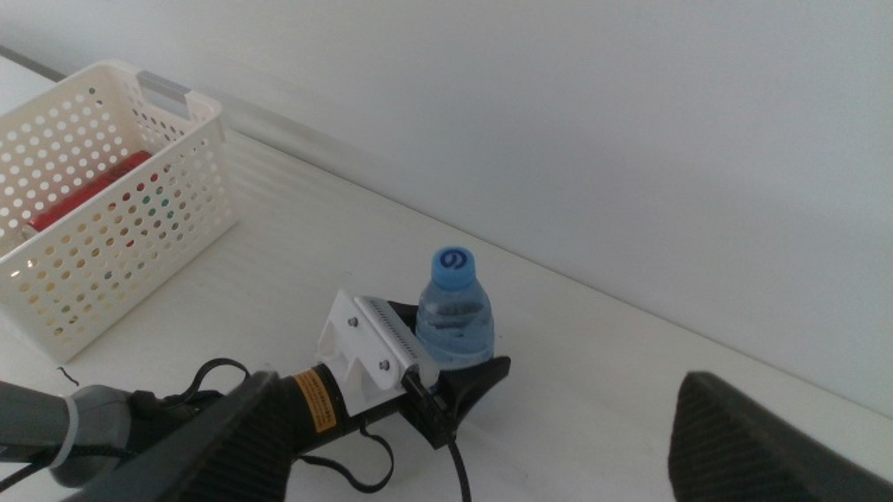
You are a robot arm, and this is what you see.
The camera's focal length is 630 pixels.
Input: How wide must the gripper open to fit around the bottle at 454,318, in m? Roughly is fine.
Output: 0.05m wide.
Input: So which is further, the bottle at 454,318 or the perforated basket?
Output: The farther one is the perforated basket.
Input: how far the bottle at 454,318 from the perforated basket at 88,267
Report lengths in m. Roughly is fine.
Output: About 0.34m, straight-line.
